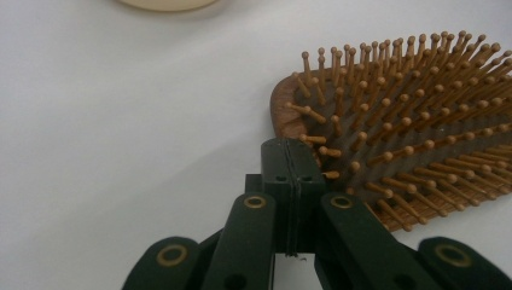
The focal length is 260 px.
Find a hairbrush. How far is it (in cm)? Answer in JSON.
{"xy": [399, 111], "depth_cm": 11.0}
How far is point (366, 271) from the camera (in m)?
0.047
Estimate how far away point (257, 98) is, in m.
0.139
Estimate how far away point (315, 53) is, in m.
0.159
